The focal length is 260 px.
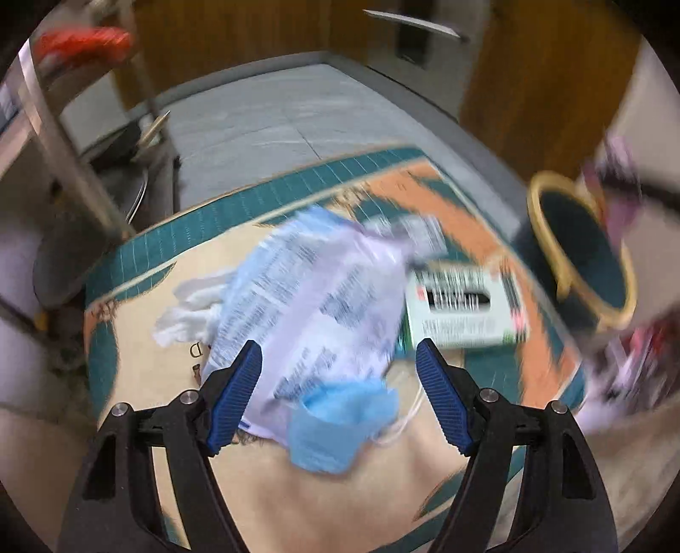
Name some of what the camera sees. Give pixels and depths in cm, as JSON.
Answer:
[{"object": "printed lilac bag", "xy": [315, 306], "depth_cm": 19.4}, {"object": "blue face mask", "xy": [340, 426], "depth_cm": 11.8}]

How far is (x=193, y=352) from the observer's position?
20.2 centimetres

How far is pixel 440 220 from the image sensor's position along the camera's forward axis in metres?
0.276

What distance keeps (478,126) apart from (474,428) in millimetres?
807

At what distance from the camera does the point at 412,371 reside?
19.9 centimetres

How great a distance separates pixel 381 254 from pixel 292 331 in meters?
0.087

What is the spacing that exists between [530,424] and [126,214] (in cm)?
46.0

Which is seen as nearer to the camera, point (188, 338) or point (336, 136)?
point (188, 338)

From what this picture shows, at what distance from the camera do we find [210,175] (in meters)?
0.656

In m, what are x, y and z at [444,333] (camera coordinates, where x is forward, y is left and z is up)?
(0.189, -0.084, -0.042)

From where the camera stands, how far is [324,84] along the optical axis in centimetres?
99.5

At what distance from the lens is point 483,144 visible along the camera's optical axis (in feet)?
1.985

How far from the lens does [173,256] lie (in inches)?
9.70

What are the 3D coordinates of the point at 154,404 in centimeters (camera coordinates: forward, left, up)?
(17.5, 16.5, -11.3)

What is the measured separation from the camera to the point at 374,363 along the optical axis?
0.187 m

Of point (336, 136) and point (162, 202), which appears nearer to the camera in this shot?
point (162, 202)

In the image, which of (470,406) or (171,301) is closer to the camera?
(470,406)

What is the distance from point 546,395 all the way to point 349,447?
0.210 meters
